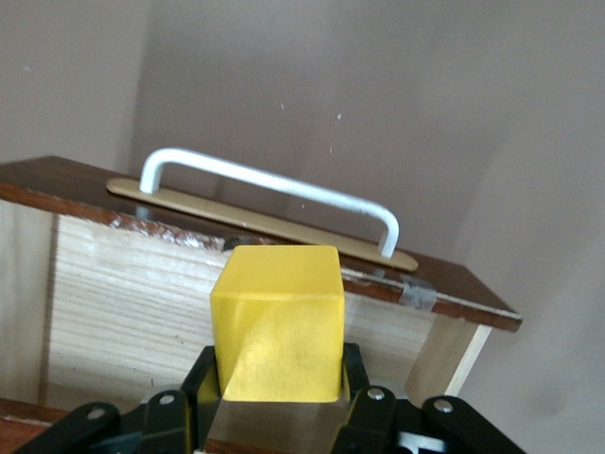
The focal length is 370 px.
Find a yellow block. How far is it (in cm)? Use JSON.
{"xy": [276, 322], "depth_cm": 13.3}
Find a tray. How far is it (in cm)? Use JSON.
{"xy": [123, 312], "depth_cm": 28.8}
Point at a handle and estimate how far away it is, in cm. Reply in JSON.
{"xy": [271, 181], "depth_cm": 22.6}
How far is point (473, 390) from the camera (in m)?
0.473
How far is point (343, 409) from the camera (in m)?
0.322
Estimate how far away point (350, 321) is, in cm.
29.3
